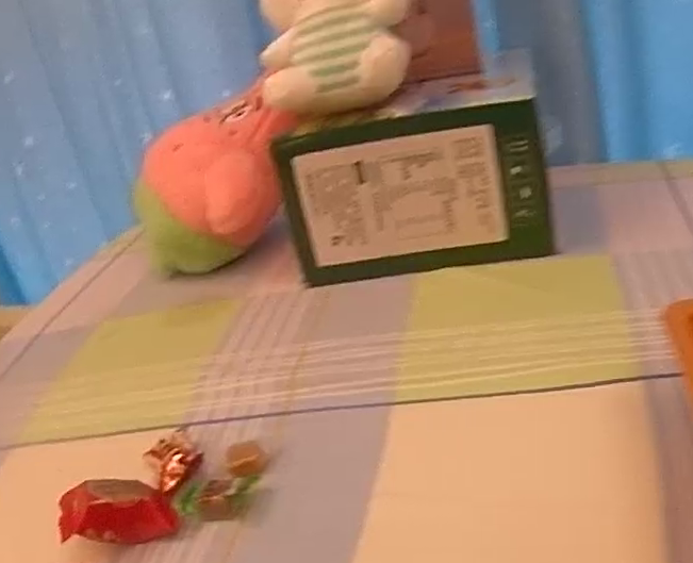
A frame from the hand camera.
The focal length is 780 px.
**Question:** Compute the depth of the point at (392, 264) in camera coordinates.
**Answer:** 63.9 centimetres.

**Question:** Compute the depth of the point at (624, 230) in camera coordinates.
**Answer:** 63.0 centimetres.

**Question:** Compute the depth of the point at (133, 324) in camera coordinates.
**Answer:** 69.4 centimetres.

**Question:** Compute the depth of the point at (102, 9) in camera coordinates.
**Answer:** 113.7 centimetres.

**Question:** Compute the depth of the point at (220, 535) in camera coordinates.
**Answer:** 41.2 centimetres.

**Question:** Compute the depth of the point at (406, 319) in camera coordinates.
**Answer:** 56.9 centimetres.

